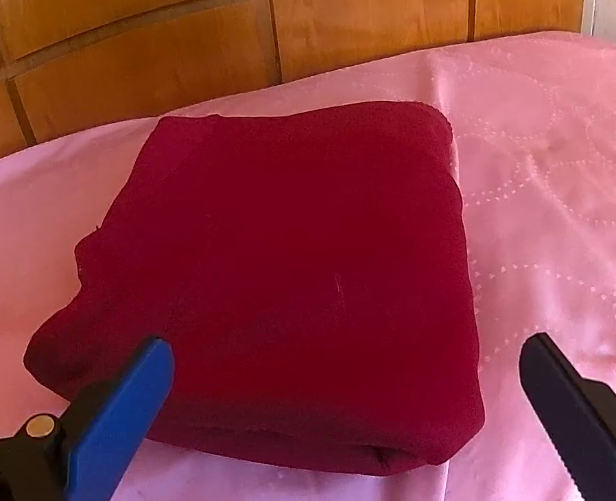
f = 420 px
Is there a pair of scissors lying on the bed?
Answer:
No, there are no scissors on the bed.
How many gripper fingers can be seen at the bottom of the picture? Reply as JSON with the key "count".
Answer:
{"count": 2}
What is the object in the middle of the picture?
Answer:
It is a folded piece of dark red fabric.
Give me the depth of the pink bedspread at (606, 215).
Answer:
276mm.
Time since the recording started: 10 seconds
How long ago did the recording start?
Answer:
10 seconds ago
